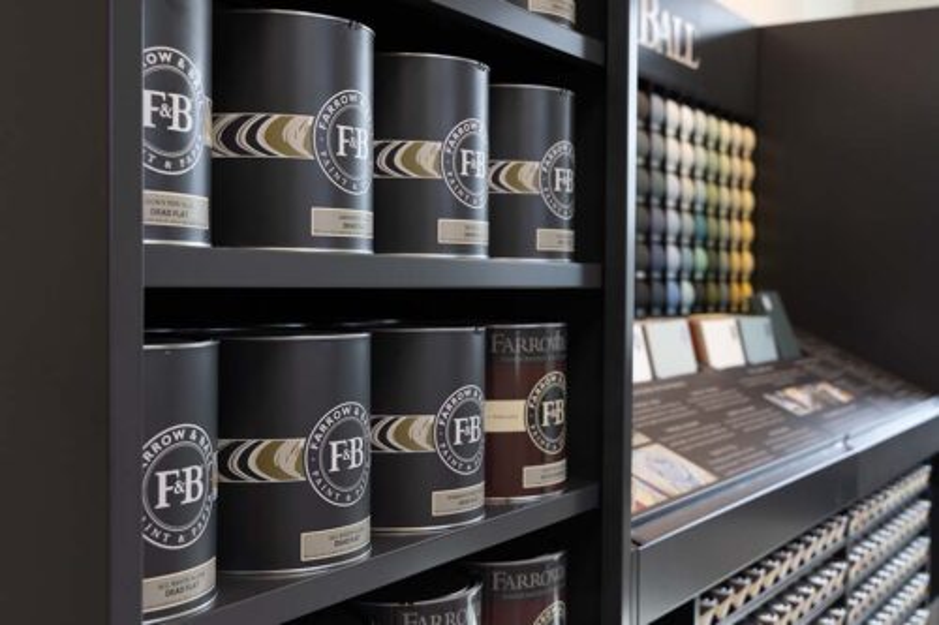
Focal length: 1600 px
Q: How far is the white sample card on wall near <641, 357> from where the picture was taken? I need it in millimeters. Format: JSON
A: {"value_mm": 2431}
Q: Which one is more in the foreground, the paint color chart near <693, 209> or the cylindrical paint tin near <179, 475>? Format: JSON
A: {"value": "cylindrical paint tin"}
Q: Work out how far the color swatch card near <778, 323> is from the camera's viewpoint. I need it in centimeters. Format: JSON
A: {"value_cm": 298.0}
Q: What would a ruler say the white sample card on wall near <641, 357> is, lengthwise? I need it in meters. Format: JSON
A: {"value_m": 0.089}
